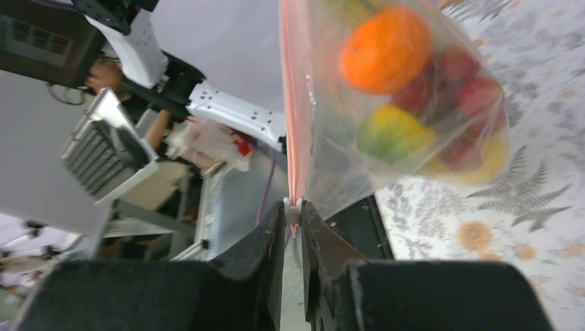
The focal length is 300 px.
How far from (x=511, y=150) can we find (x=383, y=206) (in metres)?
0.20

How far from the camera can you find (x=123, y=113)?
0.62 meters

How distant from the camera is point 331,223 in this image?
0.57 meters

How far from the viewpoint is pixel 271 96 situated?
33.70 inches

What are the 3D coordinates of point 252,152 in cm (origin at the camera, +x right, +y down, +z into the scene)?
(-13.0, -5.2, 91.8)

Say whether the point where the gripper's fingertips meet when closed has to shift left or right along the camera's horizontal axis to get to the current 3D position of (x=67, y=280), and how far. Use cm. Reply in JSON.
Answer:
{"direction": "left", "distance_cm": 2.5}

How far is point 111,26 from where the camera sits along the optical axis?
1.165ft

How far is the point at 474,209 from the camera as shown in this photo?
40.6 centimetres

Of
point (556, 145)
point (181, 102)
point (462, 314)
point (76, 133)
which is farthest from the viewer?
point (76, 133)

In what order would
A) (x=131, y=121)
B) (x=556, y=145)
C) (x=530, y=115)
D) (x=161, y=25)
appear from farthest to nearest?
(x=161, y=25) → (x=131, y=121) → (x=530, y=115) → (x=556, y=145)

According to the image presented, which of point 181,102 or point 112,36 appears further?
point 181,102

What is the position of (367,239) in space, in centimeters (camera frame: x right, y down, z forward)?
(12.1, 11.9, 50.2)

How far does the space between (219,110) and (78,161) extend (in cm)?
50.7

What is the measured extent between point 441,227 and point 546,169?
0.14m

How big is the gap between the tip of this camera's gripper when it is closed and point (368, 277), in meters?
0.12

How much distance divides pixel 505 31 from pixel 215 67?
24.60 inches

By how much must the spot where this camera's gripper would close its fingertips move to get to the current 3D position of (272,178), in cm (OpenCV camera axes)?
(-6.0, 0.8, 63.4)

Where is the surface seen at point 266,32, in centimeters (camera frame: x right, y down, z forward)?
(-6.9, -32.9, 71.4)

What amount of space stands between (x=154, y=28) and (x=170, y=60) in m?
0.21

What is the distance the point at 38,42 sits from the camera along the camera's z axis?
23.90 inches

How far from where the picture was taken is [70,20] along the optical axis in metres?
0.58

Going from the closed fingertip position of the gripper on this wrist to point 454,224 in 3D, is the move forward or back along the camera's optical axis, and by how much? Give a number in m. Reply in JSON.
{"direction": "forward", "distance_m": 0.267}

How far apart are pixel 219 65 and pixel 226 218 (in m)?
0.42

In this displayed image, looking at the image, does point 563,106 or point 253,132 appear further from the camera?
point 253,132

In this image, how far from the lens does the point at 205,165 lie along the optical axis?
3.405 ft

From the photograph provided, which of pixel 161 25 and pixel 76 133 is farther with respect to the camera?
pixel 76 133

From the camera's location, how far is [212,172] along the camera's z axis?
105.5cm
